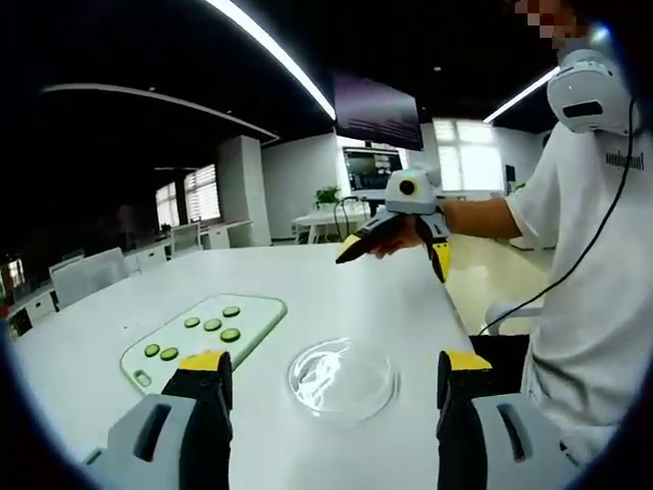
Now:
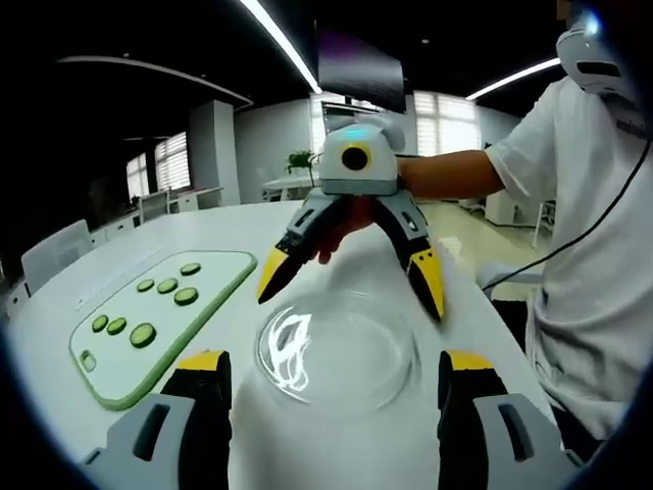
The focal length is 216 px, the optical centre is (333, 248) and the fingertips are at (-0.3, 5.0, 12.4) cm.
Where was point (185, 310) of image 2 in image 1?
[230, 346]
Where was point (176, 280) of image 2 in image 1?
[219, 320]
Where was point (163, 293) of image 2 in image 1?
[209, 331]
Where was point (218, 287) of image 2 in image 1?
[256, 329]
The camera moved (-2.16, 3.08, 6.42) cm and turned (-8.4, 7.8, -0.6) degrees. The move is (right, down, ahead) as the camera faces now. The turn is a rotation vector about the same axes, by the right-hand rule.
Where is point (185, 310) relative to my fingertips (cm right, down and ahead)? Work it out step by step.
Match in image 1: (230, 346)
Lens distortion: too large to triangulate
Estimated depth ≈ 17.3 cm
Right of the camera ≈ -14.9 cm
Down from the camera ≈ 6.2 cm
From the fingertips = (right, down, depth) - fingertips = (-14.9, 6.2, 17.3) - (-0.3, 5.0, 12.4) = (-14.6, 1.2, 4.9) cm
Would closing now pinch that exact spot? no
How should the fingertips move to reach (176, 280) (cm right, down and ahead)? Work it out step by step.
Match in image 1: (219, 320)
Lens distortion: too large to triangulate
Estimated depth ≈ 22.4 cm
Right of the camera ≈ -20.4 cm
Down from the camera ≈ 4.1 cm
From the fingertips = (right, down, depth) - fingertips = (-20.4, 4.1, 22.4) - (-0.3, 5.0, 12.4) = (-20.1, -0.9, 10.0) cm
Would closing now pinch that exact spot? no
